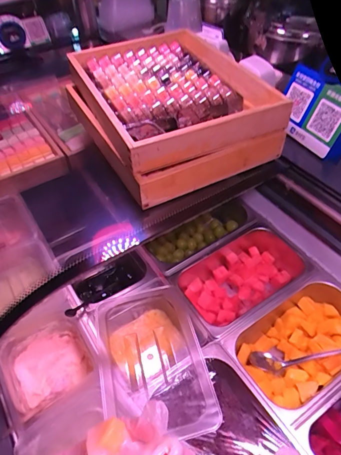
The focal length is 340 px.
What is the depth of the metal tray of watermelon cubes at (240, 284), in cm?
72.6
